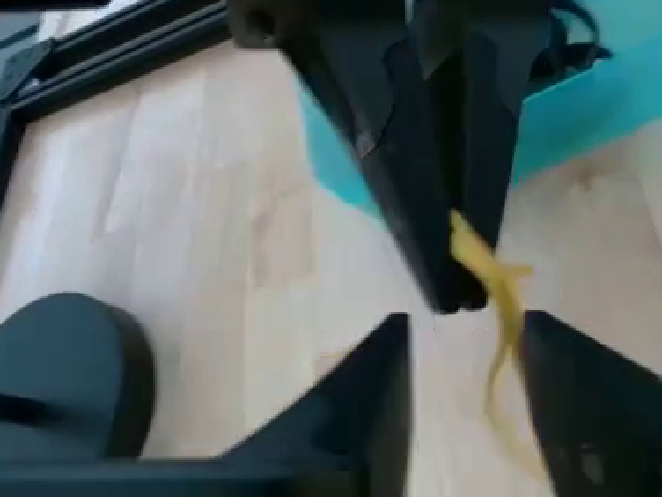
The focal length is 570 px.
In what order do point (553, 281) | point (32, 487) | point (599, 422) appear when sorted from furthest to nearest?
point (553, 281)
point (599, 422)
point (32, 487)

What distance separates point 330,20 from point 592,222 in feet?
0.721

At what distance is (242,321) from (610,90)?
0.241m

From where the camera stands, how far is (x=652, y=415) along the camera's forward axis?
0.061 metres

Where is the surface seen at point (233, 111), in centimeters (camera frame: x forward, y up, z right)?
(44.0, 10.3, -7.2)

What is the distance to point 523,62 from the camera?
10.2 cm

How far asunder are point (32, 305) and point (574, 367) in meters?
0.406

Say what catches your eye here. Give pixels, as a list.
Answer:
- band (497, 304)

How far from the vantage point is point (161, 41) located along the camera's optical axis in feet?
1.614

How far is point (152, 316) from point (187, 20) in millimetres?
255

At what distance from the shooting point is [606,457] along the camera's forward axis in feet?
0.220

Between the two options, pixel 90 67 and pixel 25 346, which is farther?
pixel 90 67

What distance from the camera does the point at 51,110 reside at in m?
0.555

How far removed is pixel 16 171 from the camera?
21.43 inches

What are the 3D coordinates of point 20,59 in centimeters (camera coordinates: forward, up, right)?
(58.5, 18.3, -29.6)

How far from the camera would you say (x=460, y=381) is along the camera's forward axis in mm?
274

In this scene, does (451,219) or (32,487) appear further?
(451,219)

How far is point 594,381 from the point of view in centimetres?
7.1
